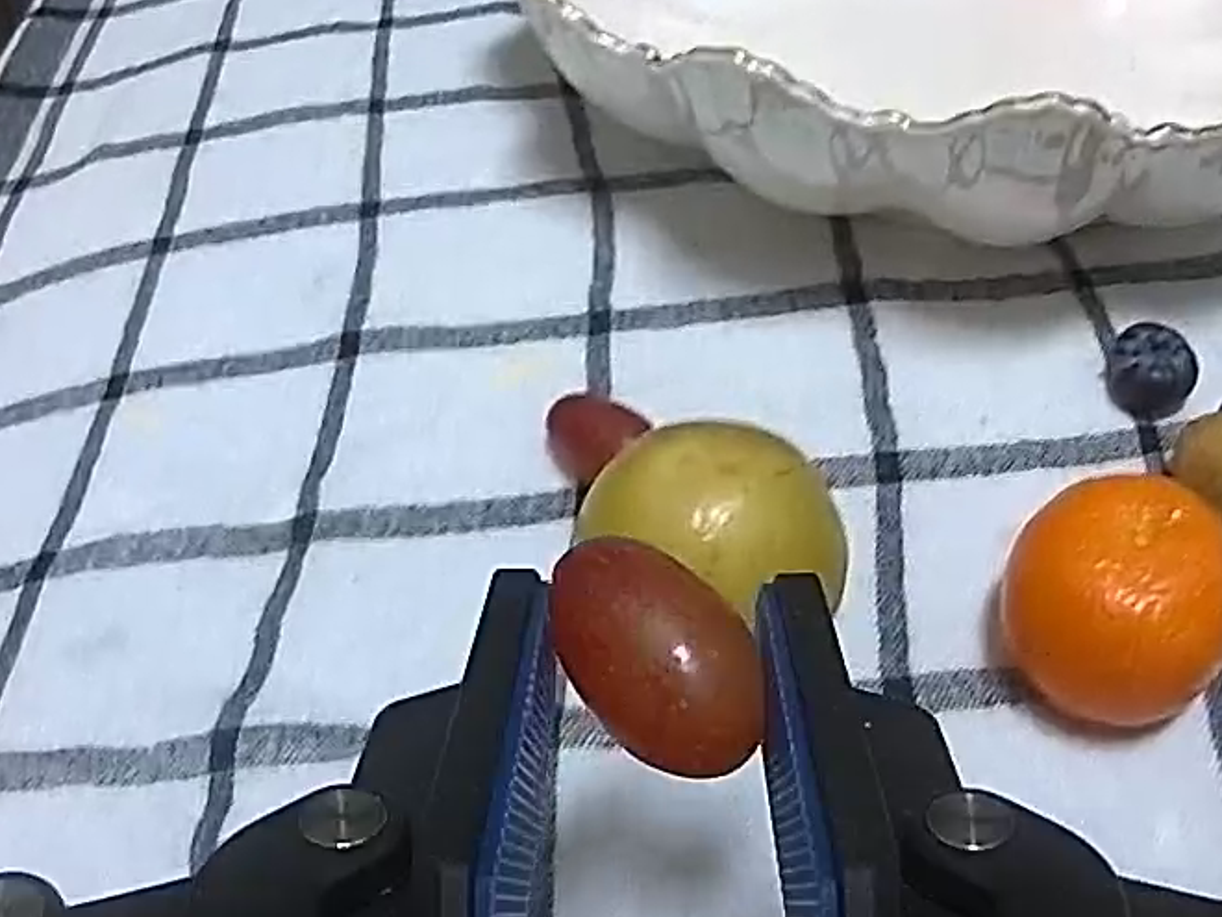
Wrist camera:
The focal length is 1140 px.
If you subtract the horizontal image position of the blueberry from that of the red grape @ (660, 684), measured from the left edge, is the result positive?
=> no
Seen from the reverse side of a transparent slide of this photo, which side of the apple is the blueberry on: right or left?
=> left
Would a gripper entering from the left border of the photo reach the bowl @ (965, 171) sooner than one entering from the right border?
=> no
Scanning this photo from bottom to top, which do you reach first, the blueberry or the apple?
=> the apple
